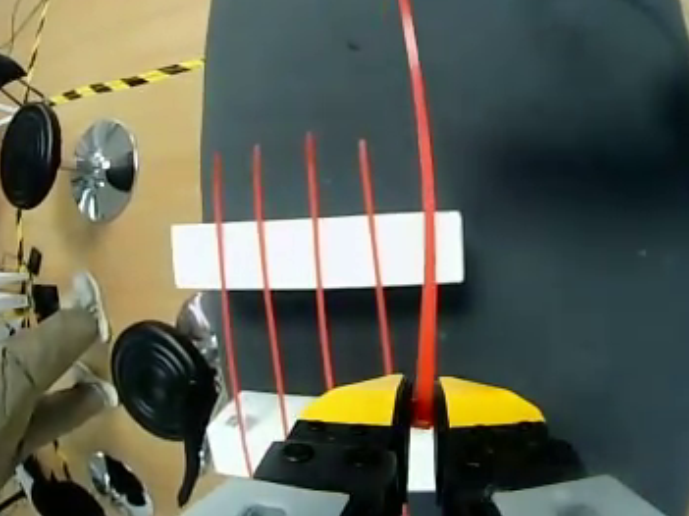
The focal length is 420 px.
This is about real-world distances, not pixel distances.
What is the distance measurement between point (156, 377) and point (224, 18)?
834 mm

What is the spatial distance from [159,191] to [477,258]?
1.232m

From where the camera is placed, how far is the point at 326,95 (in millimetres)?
465

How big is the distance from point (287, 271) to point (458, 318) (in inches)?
8.26

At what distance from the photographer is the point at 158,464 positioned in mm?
1484

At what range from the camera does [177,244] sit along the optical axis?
1.286ft

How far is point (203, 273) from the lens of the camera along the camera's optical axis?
1.280 feet

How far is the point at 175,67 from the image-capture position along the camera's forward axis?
131.3 centimetres

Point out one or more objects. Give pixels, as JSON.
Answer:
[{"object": "red tape", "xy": [423, 134]}]

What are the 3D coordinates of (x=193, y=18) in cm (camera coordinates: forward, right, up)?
(128.6, -60.4, 84.3)

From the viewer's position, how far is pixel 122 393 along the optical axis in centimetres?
96.4

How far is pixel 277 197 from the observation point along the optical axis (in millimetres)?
483

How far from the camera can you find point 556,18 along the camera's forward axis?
1.346 ft

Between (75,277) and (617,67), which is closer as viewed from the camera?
(617,67)

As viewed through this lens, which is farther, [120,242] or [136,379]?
[120,242]

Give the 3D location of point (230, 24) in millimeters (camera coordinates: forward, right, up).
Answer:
(477, -165, 299)

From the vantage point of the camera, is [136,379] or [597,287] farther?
[136,379]

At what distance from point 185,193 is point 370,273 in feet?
3.776
